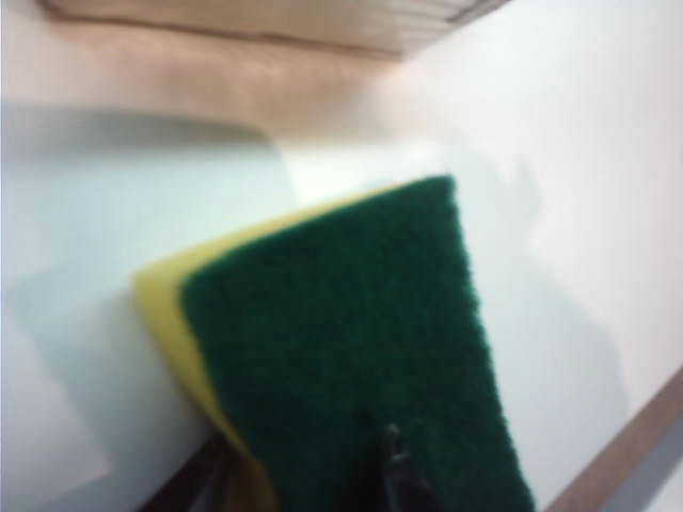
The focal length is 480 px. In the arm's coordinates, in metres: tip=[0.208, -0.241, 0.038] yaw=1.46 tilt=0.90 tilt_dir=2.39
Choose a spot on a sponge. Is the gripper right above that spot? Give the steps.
Sponge: at (321, 325)
Where the gripper would land: (291, 447)
Error right in the picture ≈ 0.007 m
Error up in the picture ≈ 0.025 m
Picture right, in the arm's axes = (cos(yaw), sin(yaw)) = (cos(1.46), sin(1.46)) = (0.111, 0.994)
Picture up, in the arm's axes = (-sin(yaw), cos(yaw)) = (-0.994, 0.111)
Move = error right × picture right + error up × picture up = 0.007 × (0.111, 0.994) + 0.025 × (-0.994, 0.111) = (-0.024, 0.010) m
New position = tip + move = (0.208, -0.241) + (-0.024, 0.010) = (0.184, -0.231) m
Length of the move = √((-0.024)² + 0.010²) = 0.026 m
Lined up (within 0.02 m)? 0.026 ≥ 0.02, so no
